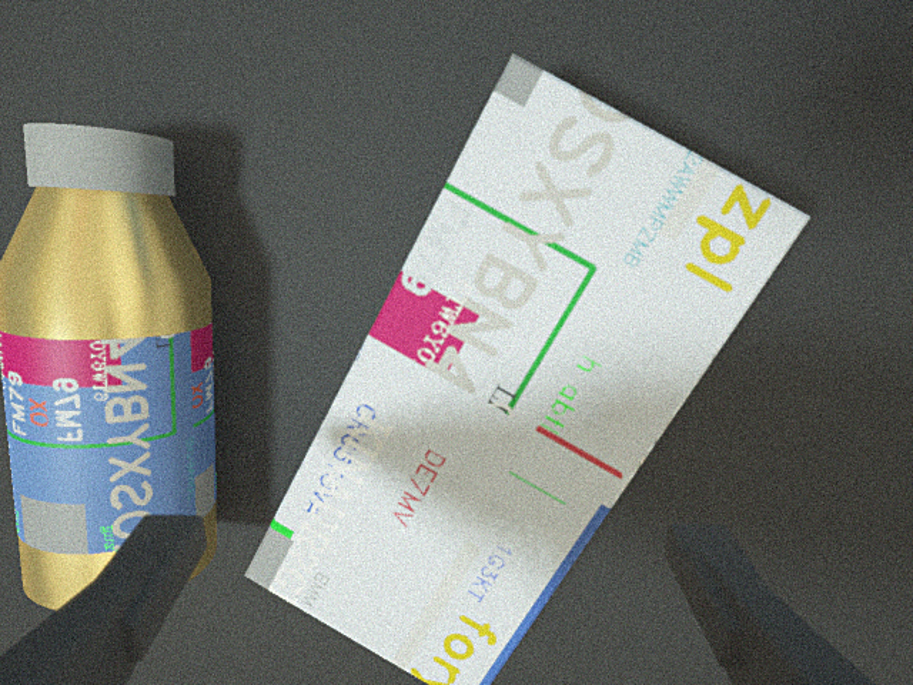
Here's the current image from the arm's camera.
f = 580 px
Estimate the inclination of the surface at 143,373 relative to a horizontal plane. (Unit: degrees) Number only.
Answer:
52
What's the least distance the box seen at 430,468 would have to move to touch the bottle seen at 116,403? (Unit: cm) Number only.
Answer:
1.4
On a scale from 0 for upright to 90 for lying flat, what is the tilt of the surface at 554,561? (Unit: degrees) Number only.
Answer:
90
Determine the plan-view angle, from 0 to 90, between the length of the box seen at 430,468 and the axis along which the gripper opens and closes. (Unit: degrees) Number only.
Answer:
63
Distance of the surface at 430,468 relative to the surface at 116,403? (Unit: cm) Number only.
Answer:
7.2
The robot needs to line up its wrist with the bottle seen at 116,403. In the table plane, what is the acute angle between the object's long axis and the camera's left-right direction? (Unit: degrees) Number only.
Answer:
87
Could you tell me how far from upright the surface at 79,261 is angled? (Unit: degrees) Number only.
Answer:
57
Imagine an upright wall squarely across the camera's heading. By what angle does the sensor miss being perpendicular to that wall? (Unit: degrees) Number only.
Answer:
14
